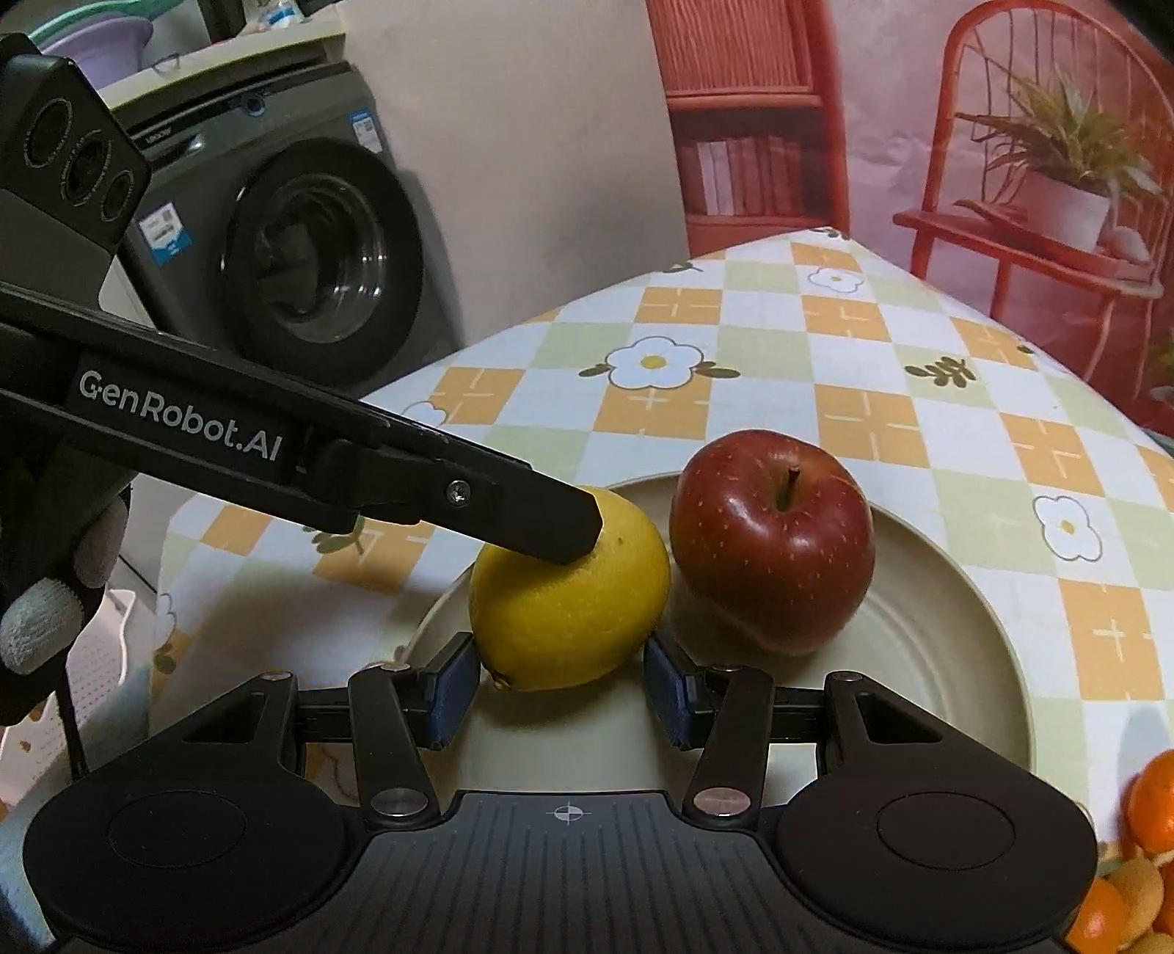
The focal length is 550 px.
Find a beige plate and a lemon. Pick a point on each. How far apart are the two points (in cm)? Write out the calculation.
Beige plate: pixel (923, 634), depth ≈ 14.9 cm
Lemon: pixel (548, 627), depth ≈ 12.6 cm
Offset across the image ≈ 12.3 cm
Depth offset = 14.9 - 12.6 = 2.3 cm
Straight-line distance = √(offset across the image² + depth offset²) = √(12.3² + 2.3²) = 12.5 cm
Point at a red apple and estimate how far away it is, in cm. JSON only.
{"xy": [768, 521], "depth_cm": 14.0}
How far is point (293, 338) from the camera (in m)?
0.822
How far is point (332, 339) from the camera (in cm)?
90.9
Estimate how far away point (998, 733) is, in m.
0.112
